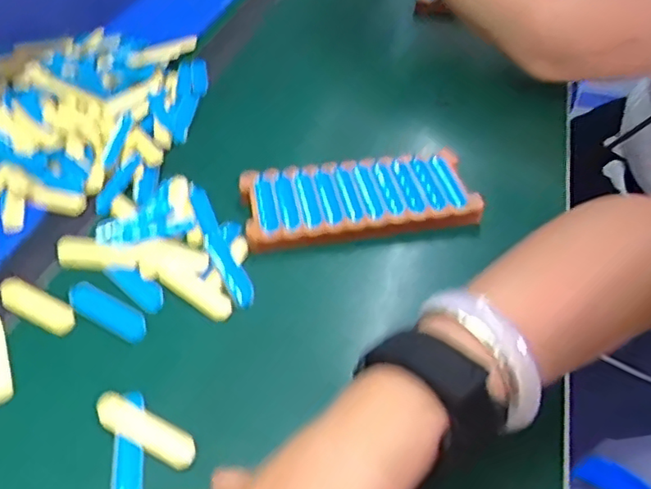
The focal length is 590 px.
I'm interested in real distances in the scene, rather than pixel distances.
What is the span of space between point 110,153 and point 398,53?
39.9 cm

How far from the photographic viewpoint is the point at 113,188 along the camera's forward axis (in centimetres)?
47.4

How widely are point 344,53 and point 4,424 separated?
628 mm

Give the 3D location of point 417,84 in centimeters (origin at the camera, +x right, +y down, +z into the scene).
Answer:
(11.8, -20.5, 75.6)

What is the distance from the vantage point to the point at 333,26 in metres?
0.776

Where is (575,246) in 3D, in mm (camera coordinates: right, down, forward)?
(121, 1, 289)

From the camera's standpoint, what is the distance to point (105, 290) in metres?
0.400

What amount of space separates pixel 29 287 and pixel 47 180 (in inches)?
4.71

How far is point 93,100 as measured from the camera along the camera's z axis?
548 mm

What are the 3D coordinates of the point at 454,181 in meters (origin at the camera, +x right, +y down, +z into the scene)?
(0.099, -0.049, 0.456)

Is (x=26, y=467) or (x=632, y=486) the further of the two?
(x=632, y=486)

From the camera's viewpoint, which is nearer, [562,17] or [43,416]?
[43,416]

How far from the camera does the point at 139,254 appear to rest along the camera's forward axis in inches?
16.39

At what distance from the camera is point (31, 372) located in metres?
0.367

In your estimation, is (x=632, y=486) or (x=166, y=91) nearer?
(x=166, y=91)

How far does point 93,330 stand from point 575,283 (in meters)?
0.292

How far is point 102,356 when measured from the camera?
37.9 cm

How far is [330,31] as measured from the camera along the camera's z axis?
2.581 feet

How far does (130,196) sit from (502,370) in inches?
13.12

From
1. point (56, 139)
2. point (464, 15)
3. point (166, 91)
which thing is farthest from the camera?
point (464, 15)

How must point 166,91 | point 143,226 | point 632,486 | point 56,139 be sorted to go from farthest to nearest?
point 632,486 → point 166,91 → point 56,139 → point 143,226

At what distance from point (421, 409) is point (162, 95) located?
1.462 ft

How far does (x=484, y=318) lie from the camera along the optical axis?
247 mm
